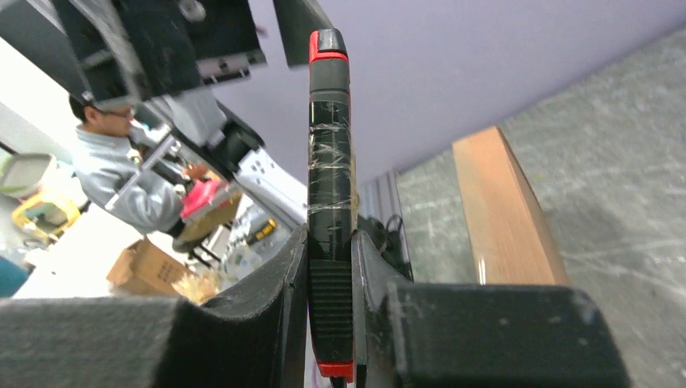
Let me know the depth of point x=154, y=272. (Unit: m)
2.379 meters
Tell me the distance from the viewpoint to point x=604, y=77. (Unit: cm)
64.4 centimeters
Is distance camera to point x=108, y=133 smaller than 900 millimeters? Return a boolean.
False
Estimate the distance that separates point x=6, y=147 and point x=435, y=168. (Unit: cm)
307.1 centimeters
